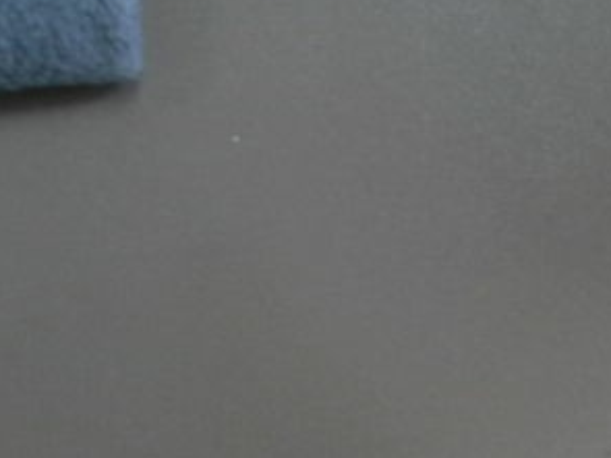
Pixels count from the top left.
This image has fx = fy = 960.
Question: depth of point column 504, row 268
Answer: 19.1 cm

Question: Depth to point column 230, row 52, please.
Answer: 20.3 cm

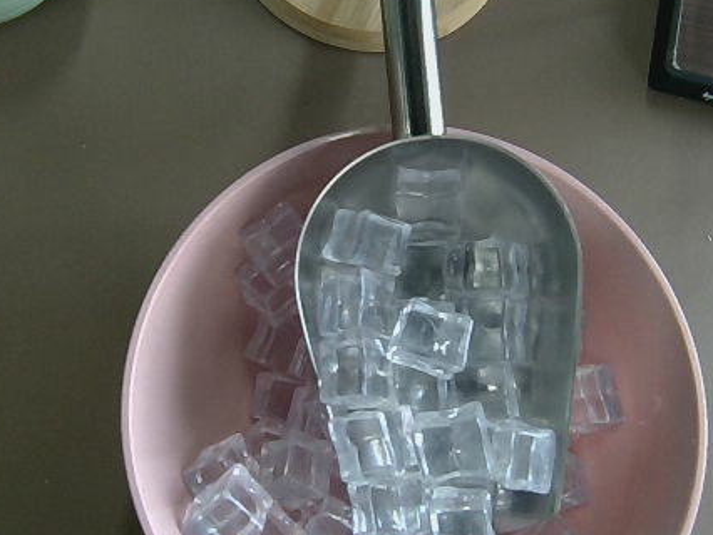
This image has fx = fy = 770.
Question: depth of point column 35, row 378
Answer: 34.2 cm

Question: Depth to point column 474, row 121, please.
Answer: 39.8 cm

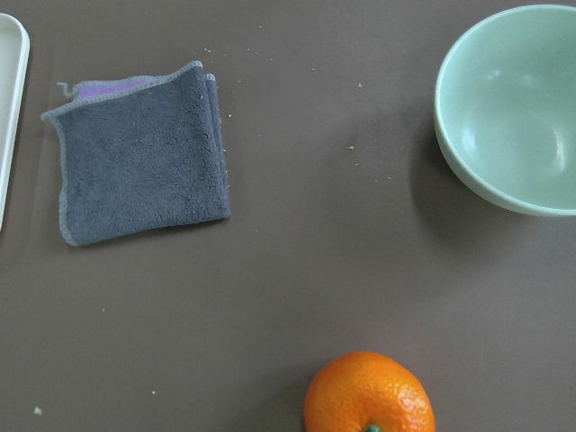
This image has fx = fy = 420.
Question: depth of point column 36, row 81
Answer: 35.3 cm

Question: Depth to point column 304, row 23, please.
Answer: 33.9 cm

